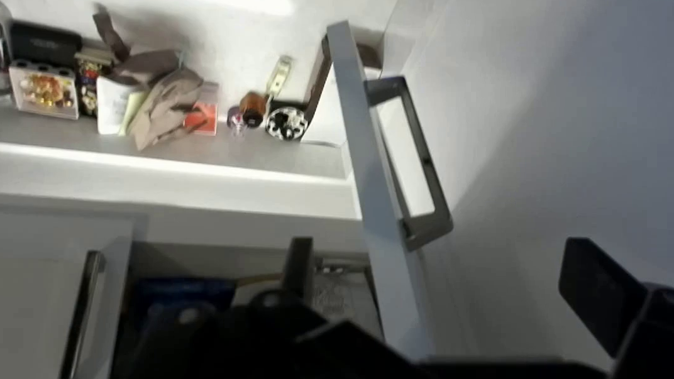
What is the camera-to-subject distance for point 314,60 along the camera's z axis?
1087 millimetres

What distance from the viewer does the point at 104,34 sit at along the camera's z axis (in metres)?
0.945

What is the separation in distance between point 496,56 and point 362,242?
1.082 ft

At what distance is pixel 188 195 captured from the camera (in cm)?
101.4

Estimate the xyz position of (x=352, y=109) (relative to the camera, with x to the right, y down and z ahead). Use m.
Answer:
(0.011, -0.055, 0.317)

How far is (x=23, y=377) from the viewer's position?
16.71 inches

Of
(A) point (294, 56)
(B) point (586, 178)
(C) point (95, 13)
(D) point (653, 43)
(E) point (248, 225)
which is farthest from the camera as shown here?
(A) point (294, 56)

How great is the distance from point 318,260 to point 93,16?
27.27 inches

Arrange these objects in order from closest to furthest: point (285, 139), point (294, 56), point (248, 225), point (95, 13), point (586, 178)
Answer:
1. point (586, 178)
2. point (248, 225)
3. point (95, 13)
4. point (294, 56)
5. point (285, 139)

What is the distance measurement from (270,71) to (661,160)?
85.6cm

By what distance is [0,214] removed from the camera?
513 mm

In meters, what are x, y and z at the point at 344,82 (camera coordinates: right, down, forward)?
(0.005, -0.077, 0.333)

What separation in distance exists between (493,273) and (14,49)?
0.991 meters

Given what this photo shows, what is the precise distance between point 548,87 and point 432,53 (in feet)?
1.084

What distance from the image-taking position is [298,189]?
1.136m

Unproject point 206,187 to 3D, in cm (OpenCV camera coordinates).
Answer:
(-29.2, -0.4, 104.4)

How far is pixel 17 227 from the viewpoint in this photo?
1.670 ft

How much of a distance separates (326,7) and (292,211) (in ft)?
1.486

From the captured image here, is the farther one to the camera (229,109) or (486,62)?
(229,109)

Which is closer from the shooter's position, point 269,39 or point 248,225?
point 248,225

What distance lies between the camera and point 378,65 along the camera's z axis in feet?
3.445

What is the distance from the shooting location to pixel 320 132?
3.928ft

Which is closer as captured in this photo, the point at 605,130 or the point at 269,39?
the point at 605,130
